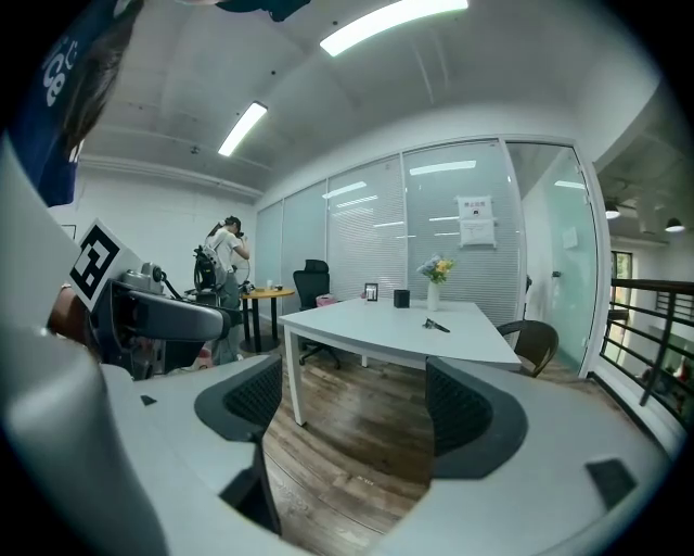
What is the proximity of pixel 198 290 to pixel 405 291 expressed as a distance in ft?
5.71

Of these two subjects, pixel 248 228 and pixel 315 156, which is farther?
pixel 248 228

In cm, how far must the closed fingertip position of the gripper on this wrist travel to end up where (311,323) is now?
67.6

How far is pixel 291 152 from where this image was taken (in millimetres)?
2677

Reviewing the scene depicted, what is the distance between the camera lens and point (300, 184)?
98.44 inches

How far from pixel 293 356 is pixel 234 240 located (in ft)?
3.85

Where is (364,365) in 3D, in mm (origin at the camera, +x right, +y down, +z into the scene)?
(170, 896, 1572)

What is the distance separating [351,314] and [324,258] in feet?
4.72

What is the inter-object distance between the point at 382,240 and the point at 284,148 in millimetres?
2955

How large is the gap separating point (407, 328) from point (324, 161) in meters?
2.61

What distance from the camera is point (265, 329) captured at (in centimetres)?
253.2

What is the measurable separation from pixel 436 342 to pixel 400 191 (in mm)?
1629

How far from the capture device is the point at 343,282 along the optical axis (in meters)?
2.06

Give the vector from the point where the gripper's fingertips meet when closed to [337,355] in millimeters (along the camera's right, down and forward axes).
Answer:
(-118, 853, 1713)

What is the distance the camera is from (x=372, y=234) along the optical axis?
5.966ft

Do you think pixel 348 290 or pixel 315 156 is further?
pixel 315 156

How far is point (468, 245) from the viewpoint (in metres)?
1.28

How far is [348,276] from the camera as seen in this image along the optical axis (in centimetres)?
201.5

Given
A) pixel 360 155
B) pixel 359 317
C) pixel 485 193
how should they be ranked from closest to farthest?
pixel 359 317, pixel 485 193, pixel 360 155

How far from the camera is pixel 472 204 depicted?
1234 mm

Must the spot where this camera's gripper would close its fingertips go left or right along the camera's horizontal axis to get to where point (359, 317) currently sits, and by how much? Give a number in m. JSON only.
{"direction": "right", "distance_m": 0.065}

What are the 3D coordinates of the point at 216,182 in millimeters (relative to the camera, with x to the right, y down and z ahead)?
(-2503, -1810, 2352)

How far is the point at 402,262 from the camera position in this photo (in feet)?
5.36

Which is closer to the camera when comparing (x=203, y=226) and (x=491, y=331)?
(x=491, y=331)

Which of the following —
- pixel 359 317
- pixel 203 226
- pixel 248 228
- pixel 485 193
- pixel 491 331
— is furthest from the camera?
pixel 248 228

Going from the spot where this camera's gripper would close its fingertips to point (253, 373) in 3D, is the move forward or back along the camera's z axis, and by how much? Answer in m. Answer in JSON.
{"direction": "back", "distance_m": 0.042}

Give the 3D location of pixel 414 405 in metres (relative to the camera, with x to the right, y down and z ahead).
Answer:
(0.490, 0.940, 0.987)
